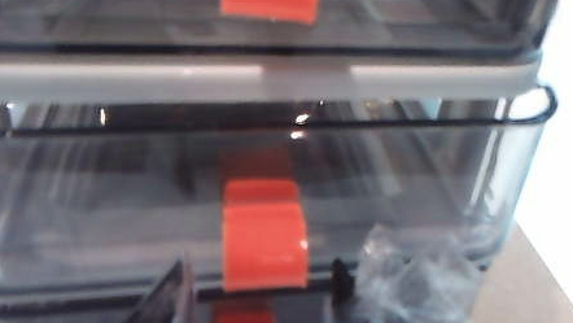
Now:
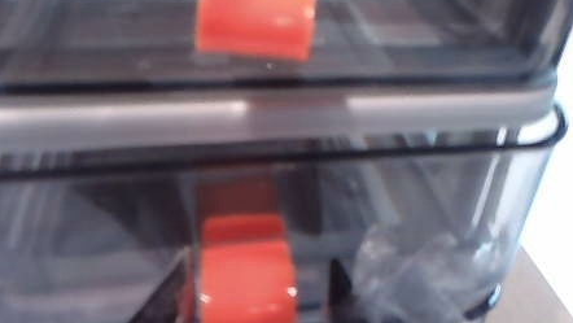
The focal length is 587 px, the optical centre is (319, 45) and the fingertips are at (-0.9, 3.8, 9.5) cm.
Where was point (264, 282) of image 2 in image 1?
[279, 236]
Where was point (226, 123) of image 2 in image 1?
[243, 83]
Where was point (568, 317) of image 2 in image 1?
[563, 297]
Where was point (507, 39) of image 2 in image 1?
[497, 20]
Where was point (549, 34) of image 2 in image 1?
[534, 17]
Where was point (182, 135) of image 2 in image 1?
[205, 93]
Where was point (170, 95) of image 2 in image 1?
[195, 58]
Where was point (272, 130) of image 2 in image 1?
[284, 91]
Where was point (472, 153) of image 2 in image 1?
[468, 127]
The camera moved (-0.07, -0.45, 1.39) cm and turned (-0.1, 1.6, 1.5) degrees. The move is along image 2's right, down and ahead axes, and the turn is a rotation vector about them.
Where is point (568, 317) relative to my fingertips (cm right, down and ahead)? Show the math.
Match in image 1: (563, 297)
Lens distortion: small
Corrected for the turn = (563, 297) rotated by (0.1, -1.6, -1.5) degrees = (550, 287)
Parallax in y = 287 - 317 = -30 px
Pixels from centre = 287 - 45 = 242 px
Depth = (focal length · move down - pixels from centre · move ahead) / parallax = (587 · (-0.45) - 242 · 1.39) / (-30) = (-264.15 - 336.38) / (-30) = -600.53 / (-30) = 20.0 cm
Right of the camera = (x - centre x) · depth / focal length = (568 - 319) · 20.0 / 587 = 8.5 cm
Down from the camera = (y - centre y) · depth / focal length = (317 - 45) · 20.0 / 587 = 9.3 cm
Offset = (right, down, depth) - fingertips = (8.5, 9.3, 20.0) - (-0.9, 3.8, 9.5) = (9.4, 5.5, 10.5) cm
Is that point where the fingertips would close? no
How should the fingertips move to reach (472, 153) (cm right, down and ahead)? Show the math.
Match in image 1: (468, 127)
Lens distortion: small
Corrected for the turn = (468, 127) rotated by (0.1, -1.6, -1.5) degrees = (453, 122)
Parallax in y = 122 - 153 = -31 px
Pixels from centre = 122 - 45 = 77 px
Depth = (focal length · move down - pixels from centre · move ahead) / parallax = (587 · (-0.45) - 77 · 1.39) / (-31) = (-264.15 - 107.03) / (-31) = -371.18 / (-31) = 12.0 cm
Right of the camera = (x - centre x) · depth / focal length = (472 - 319) · 12.0 / 587 = 3.1 cm
Down from the camera = (y - centre y) · depth / focal length = (153 - 45) · 12.0 / 587 = 2.2 cm
Offset = (right, down, depth) - fingertips = (3.1, 2.2, 12.0) - (-0.9, 3.8, 9.5) = (4.0, -1.6, 2.5) cm
Is that point where the fingertips would close? no
